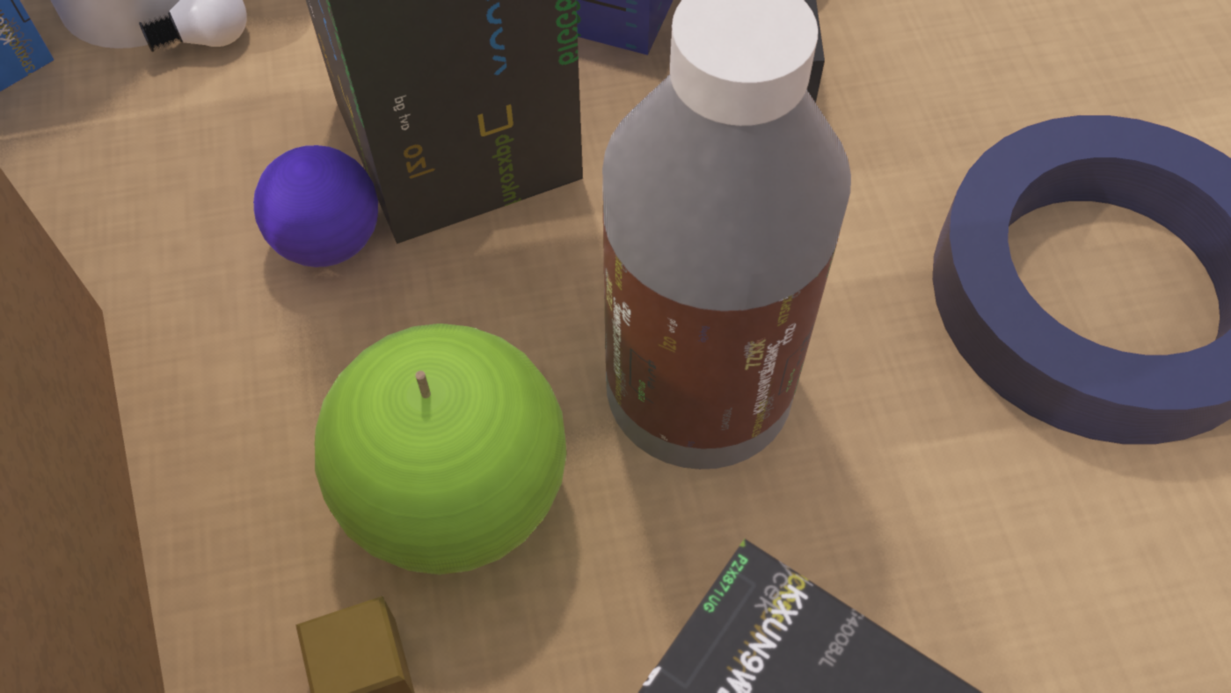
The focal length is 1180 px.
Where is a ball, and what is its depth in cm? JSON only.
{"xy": [316, 206], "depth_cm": 36.9}
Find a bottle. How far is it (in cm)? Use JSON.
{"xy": [719, 234], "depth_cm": 26.4}
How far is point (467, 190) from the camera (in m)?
0.396
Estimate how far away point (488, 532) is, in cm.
30.7
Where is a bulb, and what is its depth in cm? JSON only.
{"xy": [198, 24], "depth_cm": 43.4}
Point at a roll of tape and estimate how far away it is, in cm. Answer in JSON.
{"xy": [1033, 340], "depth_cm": 35.7}
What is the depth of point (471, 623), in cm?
33.8
